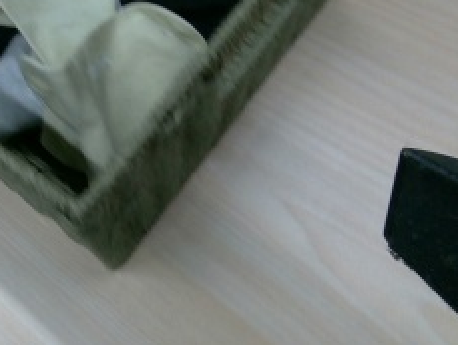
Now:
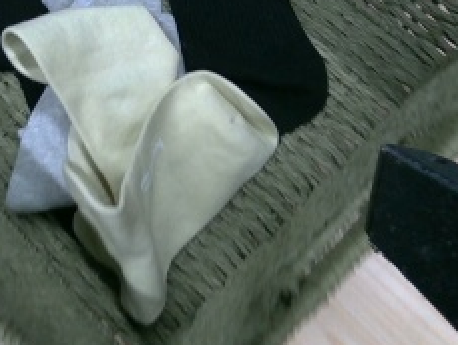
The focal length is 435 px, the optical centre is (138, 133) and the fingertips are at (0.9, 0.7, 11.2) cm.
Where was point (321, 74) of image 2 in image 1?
out of view
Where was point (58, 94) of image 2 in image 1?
[17, 25]
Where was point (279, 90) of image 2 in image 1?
[203, 13]
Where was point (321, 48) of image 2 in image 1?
out of view
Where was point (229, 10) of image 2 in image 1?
out of view
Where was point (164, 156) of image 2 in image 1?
[112, 69]
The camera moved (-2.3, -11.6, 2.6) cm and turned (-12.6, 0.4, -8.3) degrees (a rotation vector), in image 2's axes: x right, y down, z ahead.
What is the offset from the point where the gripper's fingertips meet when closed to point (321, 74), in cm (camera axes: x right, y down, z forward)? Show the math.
Same point in image 1: out of view, so can't triangulate
Estimated depth ≈ 25.9 cm
Right of the camera = (x − centre x) × depth / focal length = (321 − 138) × 25.9 / 435 = 10.9 cm
Down from the camera = (y − centre y) × depth / focal length = (74 − 133) × 25.9 / 435 = -3.5 cm
From the fingertips = (right, down, depth) − fingertips = (10.9, -3.5, 25.9) − (0.9, 0.7, 11.2) = (10.0, -4.2, 14.7) cm
Would the fingertips close on that exact spot? no
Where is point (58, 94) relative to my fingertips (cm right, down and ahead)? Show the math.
Same point in image 1: (17, 25)
Lens distortion: small
Without the rotation = (17, 25) rotated by (12.6, -0.4, 8.3) degrees = (28, -103)
Parallax in y = -103 − 94 = -197 px
Pixels from centre = -103 − 133 = -236 px
Depth = (focal length × move down − pixels from centre × move ahead) / parallax = (435 × (-11.6) − (-236) × 2.6) / (-197) = (-5046 − (-613.6)) / (-197) = -4432.4 / (-197) = 22.5 cm
Right of the camera = (x − centre x) × depth / focal length = (58 − 138) × 22.5 / 435 = -4.1 cm
Down from the camera = (y − centre y) × depth / focal length = (94 − 133) × 22.5 / 435 = -2.0 cm
From the fingertips = (right, down, depth) − fingertips = (-4.1, -2.0, 22.5) − (0.9, 0.7, 11.2) = (-5.0, -2.7, 11.3) cm
Would the fingertips close on that exact spot? no
